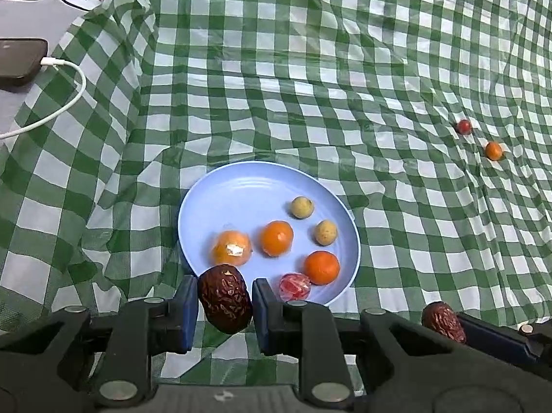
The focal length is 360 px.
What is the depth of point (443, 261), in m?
0.410
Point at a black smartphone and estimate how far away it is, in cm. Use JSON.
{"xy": [1, 63], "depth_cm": 27.4}
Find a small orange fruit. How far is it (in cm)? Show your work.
Position in the image: (322, 267)
Opposite edges: (310, 278), (334, 255)
Apparent span = sqrt((334 - 310)^2 + (278 - 255)^2) = 33 px
Real span ≈ 3.4 cm
Depth = focal length * real span / apparent span = 360 * 3.4 / 33 = 37.1 cm
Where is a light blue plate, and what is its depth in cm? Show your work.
Position in the image: (246, 195)
Opposite edges: (179, 211), (360, 245)
Apparent span = sqrt((360 - 179)^2 + (245 - 211)^2) = 184 px
Real span ≈ 20.3 cm
Depth = focal length * real span / apparent span = 360 * 20.3 / 184 = 39.7 cm
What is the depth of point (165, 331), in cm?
9.3
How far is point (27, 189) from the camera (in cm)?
26.1
